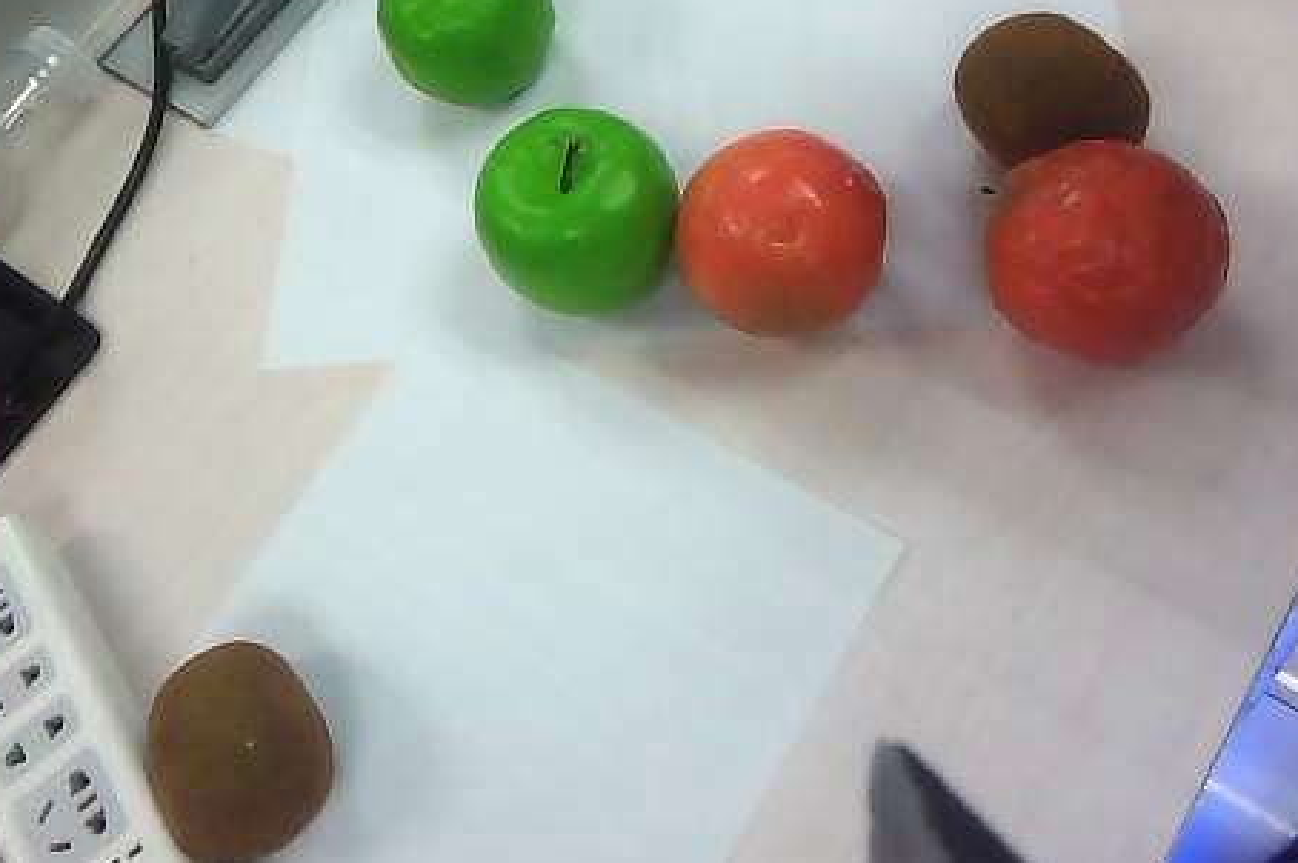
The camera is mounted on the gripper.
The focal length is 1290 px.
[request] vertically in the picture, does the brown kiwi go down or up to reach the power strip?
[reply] down
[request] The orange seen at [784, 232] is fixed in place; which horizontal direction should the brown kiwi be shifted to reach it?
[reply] left
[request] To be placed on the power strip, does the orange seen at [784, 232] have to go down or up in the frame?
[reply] down
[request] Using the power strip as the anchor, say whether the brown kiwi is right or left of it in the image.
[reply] right
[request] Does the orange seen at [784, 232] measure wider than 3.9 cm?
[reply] yep
